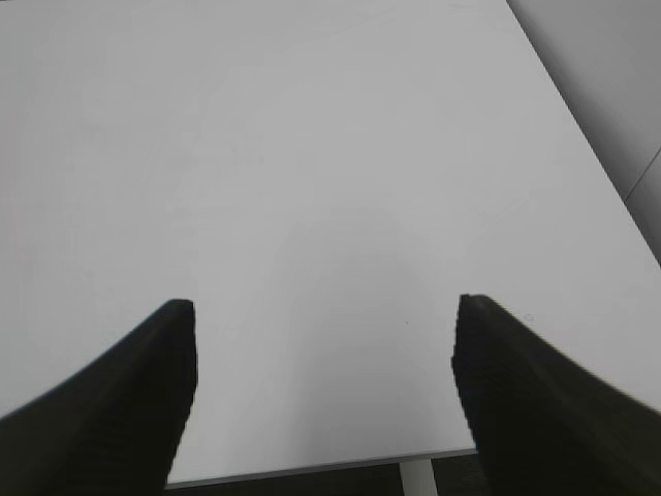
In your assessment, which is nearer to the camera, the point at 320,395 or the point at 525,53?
the point at 320,395

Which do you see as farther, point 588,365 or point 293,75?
point 293,75

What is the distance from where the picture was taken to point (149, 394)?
0.304 feet

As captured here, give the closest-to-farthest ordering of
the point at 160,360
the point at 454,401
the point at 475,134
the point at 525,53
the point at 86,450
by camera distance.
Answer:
1. the point at 86,450
2. the point at 160,360
3. the point at 454,401
4. the point at 475,134
5. the point at 525,53

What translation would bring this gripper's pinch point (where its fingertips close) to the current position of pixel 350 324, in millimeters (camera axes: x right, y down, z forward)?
(15, 47, 261)

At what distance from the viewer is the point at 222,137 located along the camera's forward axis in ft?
1.635

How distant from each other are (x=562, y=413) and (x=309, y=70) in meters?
0.535

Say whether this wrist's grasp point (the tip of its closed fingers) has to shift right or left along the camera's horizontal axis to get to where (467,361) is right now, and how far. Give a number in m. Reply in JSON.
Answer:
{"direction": "right", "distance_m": 0.031}

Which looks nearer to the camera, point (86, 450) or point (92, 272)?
point (86, 450)

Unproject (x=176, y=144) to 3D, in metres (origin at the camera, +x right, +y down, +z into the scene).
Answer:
(-0.152, -0.082, 0.492)

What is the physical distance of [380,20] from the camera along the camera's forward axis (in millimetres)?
627

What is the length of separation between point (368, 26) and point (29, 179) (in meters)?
0.407

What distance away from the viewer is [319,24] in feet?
2.029

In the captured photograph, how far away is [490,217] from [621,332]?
0.438ft

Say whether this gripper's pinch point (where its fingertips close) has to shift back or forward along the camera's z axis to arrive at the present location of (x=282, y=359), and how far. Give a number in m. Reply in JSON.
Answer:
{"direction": "forward", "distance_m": 0.244}

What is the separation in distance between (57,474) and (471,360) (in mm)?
79

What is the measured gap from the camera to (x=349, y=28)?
2.015 feet

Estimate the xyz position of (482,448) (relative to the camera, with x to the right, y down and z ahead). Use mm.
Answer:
(31, 45, 106)

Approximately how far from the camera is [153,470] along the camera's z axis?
0.095 metres

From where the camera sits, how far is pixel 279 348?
37.0 centimetres

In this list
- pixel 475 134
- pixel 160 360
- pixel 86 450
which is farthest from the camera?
pixel 475 134

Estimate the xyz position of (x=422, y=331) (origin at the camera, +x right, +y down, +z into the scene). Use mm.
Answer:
(68, 77, 381)

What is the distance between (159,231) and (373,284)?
18.5 cm

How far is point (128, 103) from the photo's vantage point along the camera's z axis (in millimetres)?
523

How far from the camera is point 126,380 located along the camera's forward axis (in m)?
0.084

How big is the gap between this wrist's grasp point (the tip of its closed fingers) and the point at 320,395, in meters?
0.247

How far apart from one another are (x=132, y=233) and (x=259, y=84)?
0.219 metres
